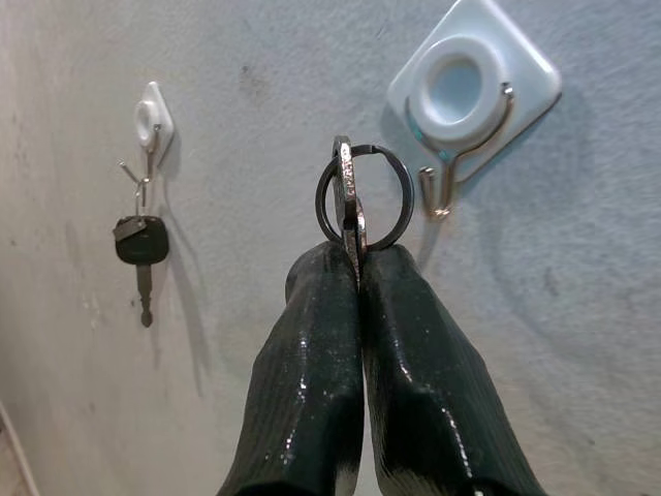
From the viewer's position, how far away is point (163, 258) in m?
0.287

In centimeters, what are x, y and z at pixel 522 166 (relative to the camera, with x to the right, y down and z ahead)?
(5.5, -2.1, 11.8)

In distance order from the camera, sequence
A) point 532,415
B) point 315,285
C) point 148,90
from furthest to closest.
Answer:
point 148,90 > point 532,415 > point 315,285

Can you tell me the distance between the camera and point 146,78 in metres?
0.273

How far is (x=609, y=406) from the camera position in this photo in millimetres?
112

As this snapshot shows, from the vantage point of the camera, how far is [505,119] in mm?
116

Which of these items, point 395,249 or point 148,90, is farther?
point 148,90

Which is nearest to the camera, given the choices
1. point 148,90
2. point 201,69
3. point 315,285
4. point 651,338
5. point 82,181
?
point 315,285

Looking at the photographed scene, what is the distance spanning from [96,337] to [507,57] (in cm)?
47.9

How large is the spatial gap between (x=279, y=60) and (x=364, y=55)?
0.161 ft

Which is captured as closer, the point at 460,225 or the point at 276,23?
the point at 460,225

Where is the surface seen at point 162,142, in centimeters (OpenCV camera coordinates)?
(-10.8, -6.4, 26.6)

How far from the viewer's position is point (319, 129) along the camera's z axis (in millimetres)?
172

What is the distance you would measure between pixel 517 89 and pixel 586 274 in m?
0.053

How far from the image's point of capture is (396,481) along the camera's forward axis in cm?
6.5

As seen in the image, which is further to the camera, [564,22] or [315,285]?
[564,22]

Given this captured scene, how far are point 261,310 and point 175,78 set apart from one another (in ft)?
0.487

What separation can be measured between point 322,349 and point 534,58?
96 mm

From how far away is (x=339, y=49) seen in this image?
15.8 cm

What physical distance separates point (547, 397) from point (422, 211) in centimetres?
6.9

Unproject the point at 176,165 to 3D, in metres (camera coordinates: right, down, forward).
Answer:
(-0.098, -0.048, 0.264)

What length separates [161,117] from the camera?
10.19 inches

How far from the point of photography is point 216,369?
269 millimetres
